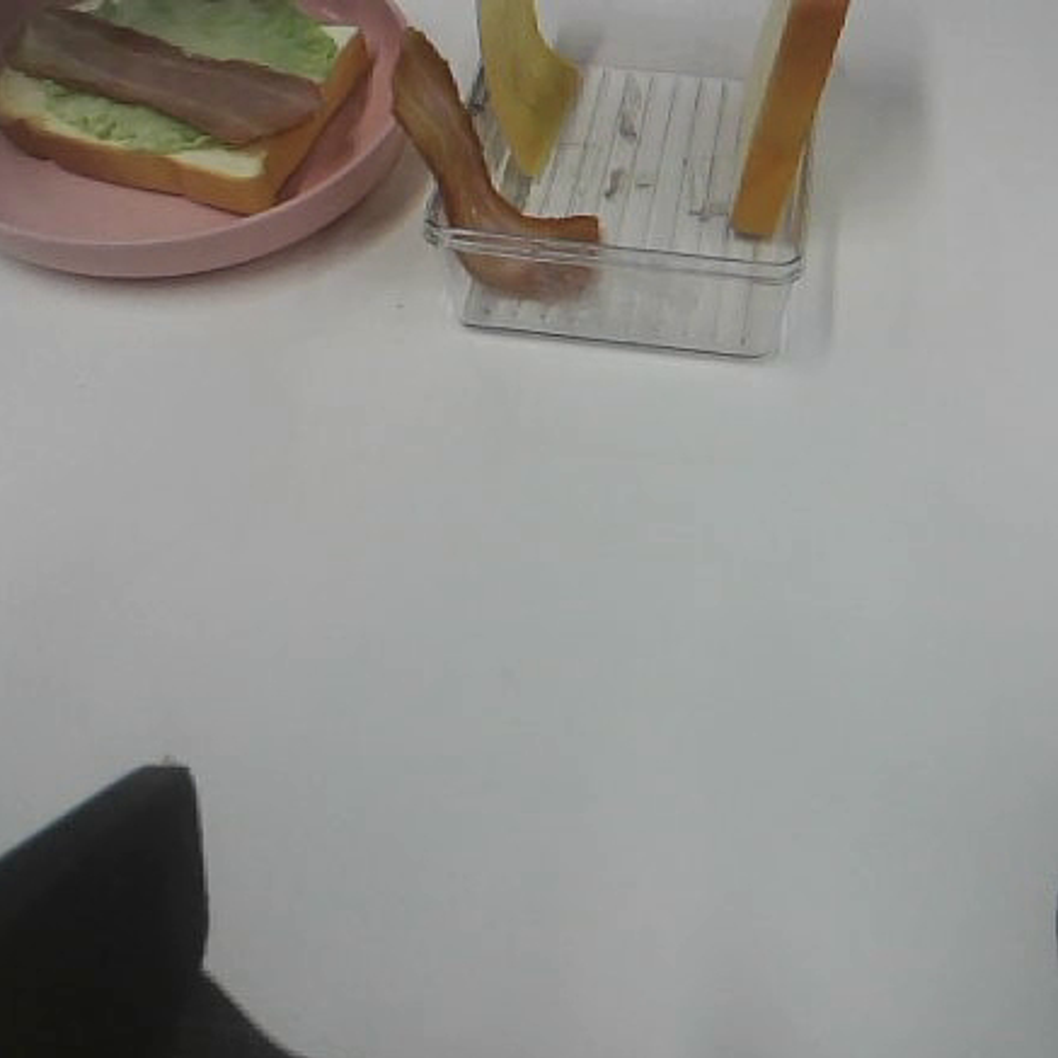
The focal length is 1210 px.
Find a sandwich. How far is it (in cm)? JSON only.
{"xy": [197, 98], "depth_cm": 46.7}
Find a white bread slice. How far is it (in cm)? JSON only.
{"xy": [795, 54], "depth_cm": 41.4}
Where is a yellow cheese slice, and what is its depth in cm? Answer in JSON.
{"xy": [531, 83], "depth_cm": 49.4}
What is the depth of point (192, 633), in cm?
36.9
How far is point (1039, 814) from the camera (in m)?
0.34
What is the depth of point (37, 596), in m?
0.38
